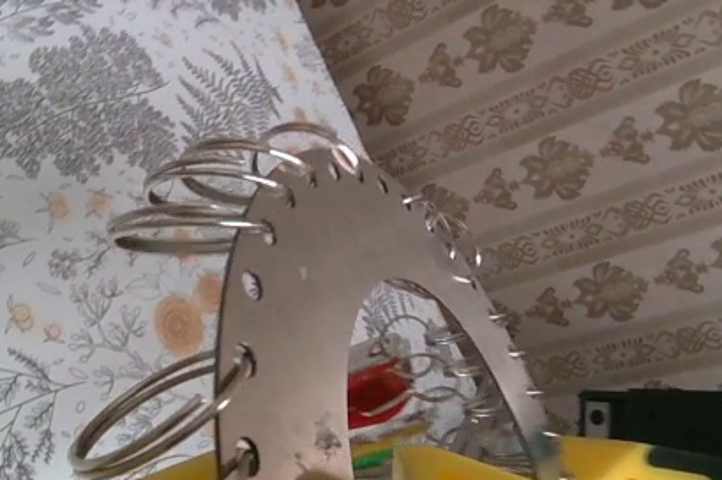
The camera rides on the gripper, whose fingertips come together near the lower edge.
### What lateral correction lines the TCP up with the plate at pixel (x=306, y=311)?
left 0.1 inches

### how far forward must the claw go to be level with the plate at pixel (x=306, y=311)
0.8 inches

